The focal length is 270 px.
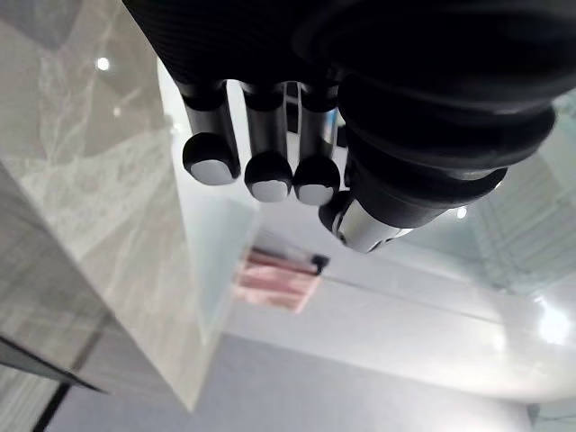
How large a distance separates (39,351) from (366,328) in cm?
116.0

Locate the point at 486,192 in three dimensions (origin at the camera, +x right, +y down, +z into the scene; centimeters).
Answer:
(4.7, -0.8, 6.7)

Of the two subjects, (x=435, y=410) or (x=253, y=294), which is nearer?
(x=253, y=294)

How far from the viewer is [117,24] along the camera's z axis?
0.08 meters

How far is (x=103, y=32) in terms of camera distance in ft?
0.24

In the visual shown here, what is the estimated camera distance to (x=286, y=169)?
104mm

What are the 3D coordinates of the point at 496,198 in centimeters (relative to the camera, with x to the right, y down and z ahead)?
(47.1, -6.1, 62.9)

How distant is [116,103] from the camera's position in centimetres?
8.7

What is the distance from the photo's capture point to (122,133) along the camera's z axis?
0.09 meters

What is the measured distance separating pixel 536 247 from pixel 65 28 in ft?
3.15

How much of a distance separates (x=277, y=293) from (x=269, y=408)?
76.8cm

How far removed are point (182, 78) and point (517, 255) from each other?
0.94m

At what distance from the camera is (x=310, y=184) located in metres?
0.10

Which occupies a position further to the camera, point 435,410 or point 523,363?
point 435,410

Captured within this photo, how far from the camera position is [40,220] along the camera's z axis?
0.09 metres

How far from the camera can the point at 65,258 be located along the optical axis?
10.3cm

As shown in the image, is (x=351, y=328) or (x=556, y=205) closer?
(x=556, y=205)

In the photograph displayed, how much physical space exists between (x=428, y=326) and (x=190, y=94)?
49.70 inches

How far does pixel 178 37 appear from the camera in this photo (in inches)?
2.40

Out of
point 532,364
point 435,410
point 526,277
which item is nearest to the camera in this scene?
point 526,277

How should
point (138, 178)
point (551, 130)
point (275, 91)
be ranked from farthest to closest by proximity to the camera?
1. point (138, 178)
2. point (275, 91)
3. point (551, 130)

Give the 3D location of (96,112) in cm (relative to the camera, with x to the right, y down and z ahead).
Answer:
(-6.0, -3.4, 8.0)

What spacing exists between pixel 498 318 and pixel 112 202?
125.4cm
